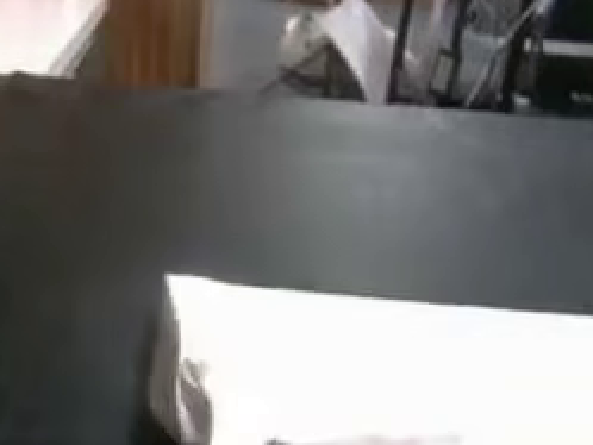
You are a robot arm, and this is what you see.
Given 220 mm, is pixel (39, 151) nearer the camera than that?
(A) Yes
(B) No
B
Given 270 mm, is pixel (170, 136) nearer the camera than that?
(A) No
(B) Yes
A
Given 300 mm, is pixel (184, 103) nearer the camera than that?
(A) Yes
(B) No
B
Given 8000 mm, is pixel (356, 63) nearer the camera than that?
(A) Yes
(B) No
A
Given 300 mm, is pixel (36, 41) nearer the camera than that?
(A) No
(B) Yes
A
